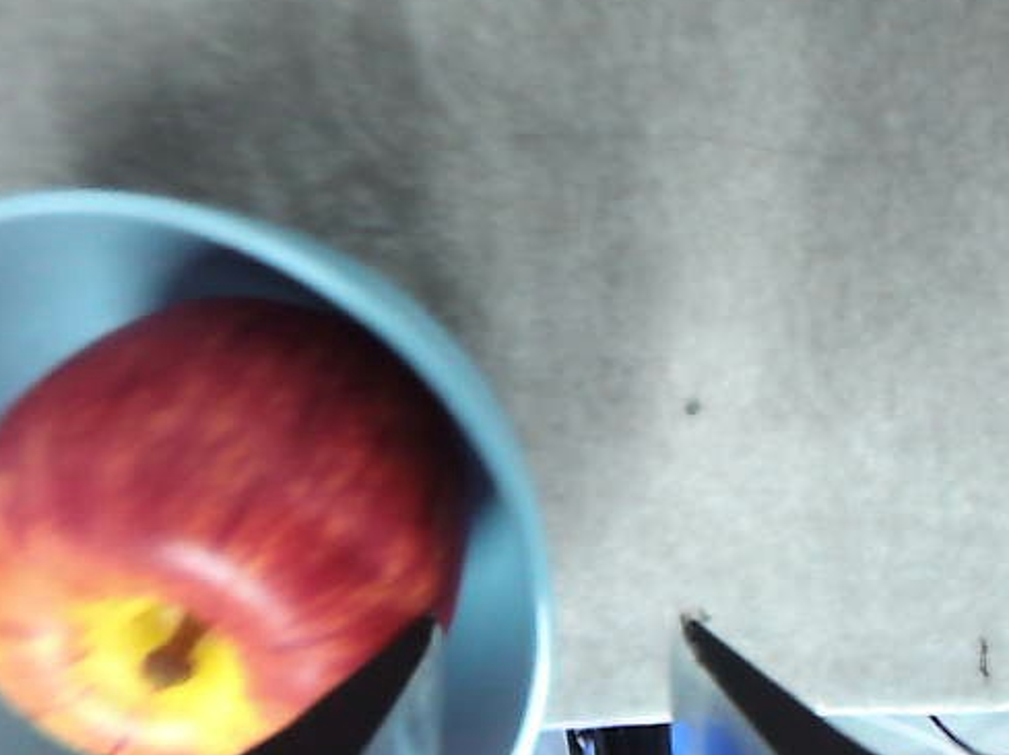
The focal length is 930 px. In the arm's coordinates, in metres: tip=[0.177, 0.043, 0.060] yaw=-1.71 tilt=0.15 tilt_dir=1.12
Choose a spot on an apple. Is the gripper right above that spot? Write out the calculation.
Apple: pixel (199, 549)
Spot straight below the gripper: (562, 638)
Gap right in the picture ≈ -0.043 m
Gap up in the picture ≈ 0.018 m
Picture right, in the arm's axes = (cos(yaw), sin(yaw)) = (cos(-1.71), sin(-1.71)) = (-0.139, -0.990)
Picture up, in the arm's axes = (-sin(yaw), cos(yaw)) = (0.990, -0.139)
Move = gap right · picture right + gap up · picture up = -0.043 · (-0.139, -0.990) + 0.018 · (0.990, -0.139) = (0.024, 0.040) m
New position = tip + move = (0.177, 0.043) + (0.024, 0.040) = (0.201, 0.083) m
Length of the move = √(0.024² + 0.040²) = 0.047 m
Lined up (within 0.02 m)? 0.047 ≥ 0.02, so no
